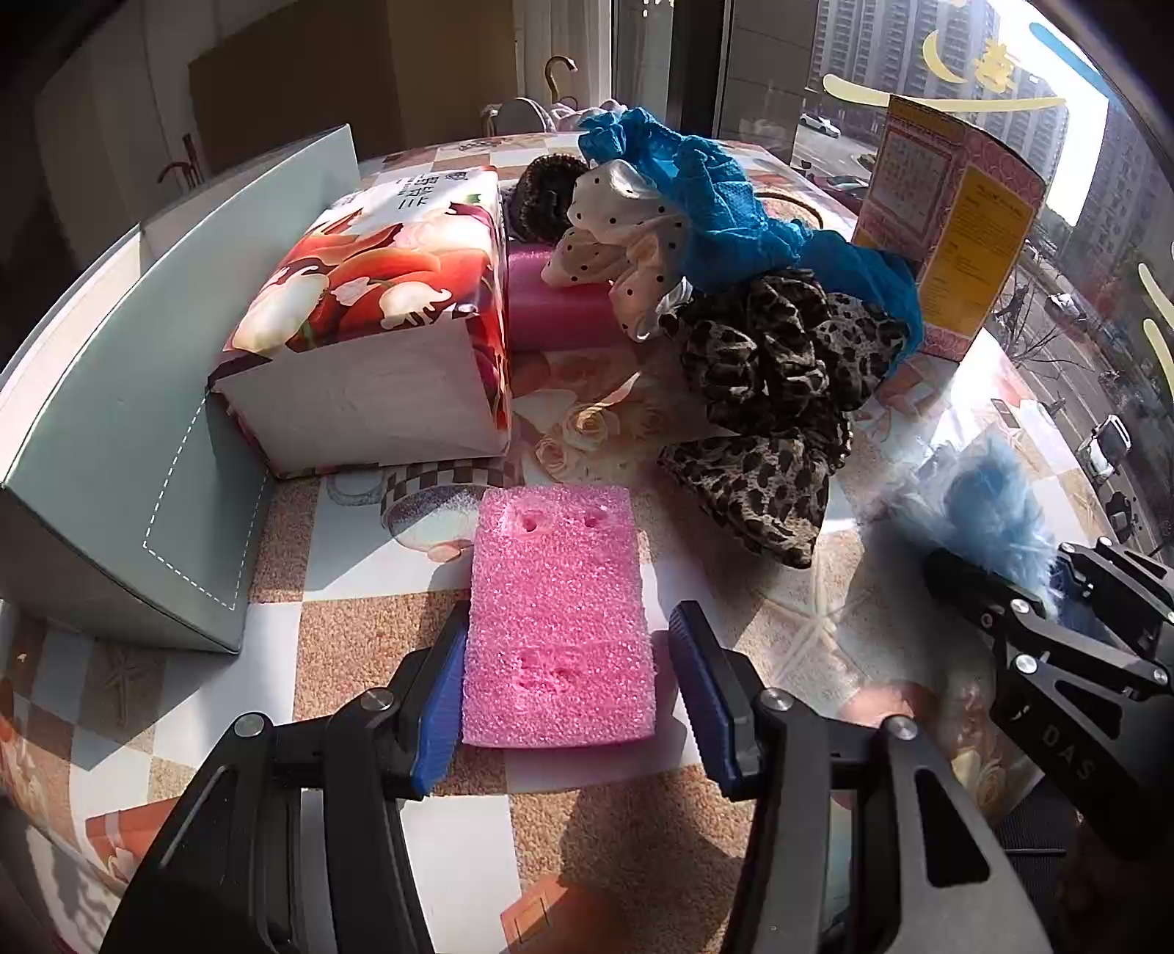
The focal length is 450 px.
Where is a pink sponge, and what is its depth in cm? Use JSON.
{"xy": [562, 617], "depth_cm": 10.6}
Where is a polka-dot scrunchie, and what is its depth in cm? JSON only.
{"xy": [624, 243], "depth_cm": 14.8}
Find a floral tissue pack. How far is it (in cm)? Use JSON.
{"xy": [382, 316], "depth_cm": 10.3}
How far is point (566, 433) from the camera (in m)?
0.17
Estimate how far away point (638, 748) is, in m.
0.10
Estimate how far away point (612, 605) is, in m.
0.11
